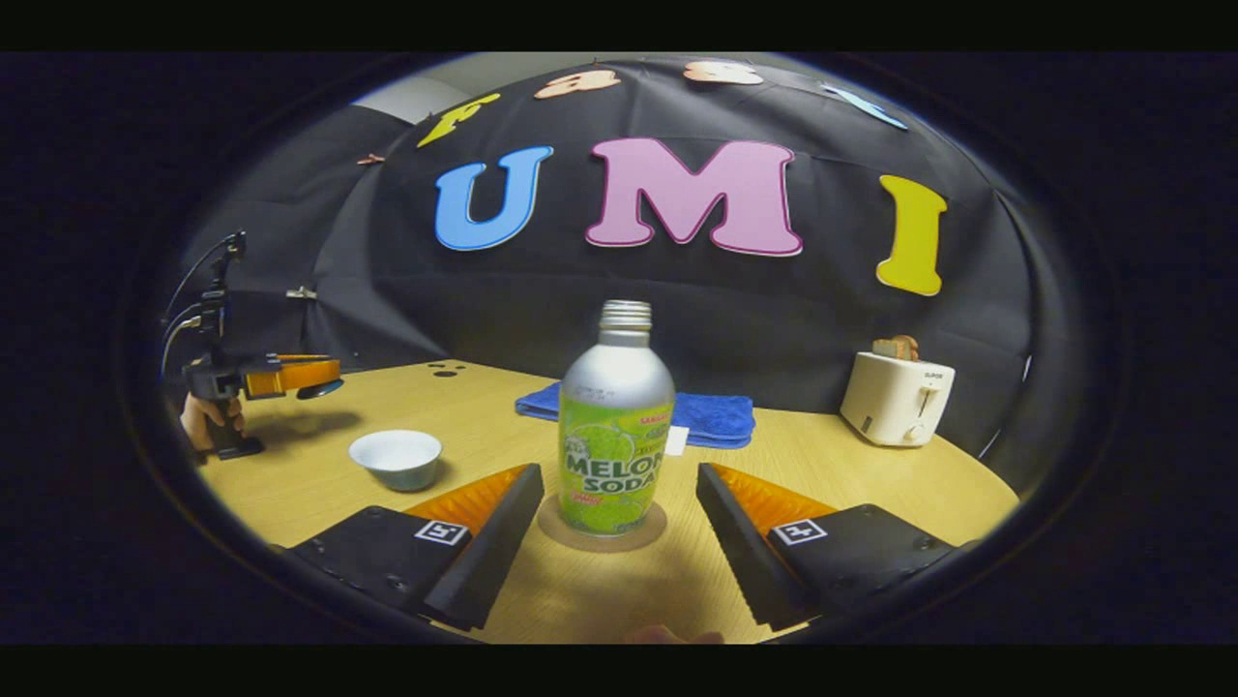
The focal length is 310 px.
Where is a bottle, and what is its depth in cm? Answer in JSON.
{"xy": [616, 426], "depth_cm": 14.4}
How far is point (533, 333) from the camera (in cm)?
57.1
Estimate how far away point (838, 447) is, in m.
0.322
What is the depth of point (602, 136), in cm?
42.8
